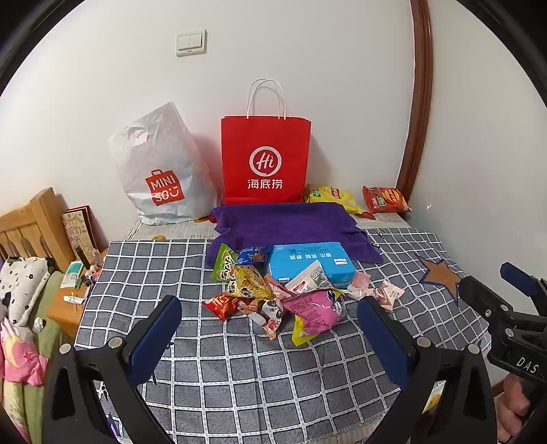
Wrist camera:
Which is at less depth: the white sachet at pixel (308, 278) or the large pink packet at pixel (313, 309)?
the large pink packet

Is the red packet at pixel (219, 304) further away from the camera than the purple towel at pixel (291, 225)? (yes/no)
no

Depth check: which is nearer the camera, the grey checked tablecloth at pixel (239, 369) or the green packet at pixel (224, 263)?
the grey checked tablecloth

